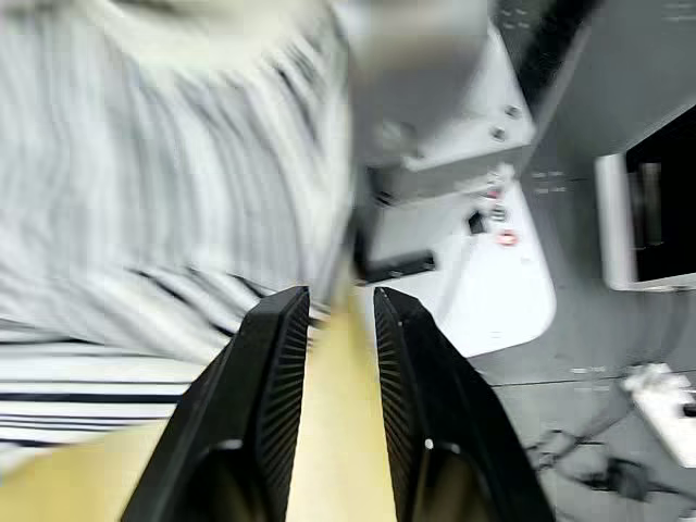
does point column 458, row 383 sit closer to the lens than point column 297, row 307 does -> Yes.
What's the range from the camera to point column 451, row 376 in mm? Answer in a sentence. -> The camera is 61 mm from point column 451, row 376.
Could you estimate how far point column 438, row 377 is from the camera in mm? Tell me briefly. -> Approximately 60 mm.
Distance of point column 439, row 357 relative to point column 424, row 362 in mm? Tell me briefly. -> Approximately 4 mm.
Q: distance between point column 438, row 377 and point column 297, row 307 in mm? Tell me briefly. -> Approximately 37 mm.
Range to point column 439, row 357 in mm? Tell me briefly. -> Somewhere near 64 mm.
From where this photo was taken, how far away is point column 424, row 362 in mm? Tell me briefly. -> Maybe 63 mm.
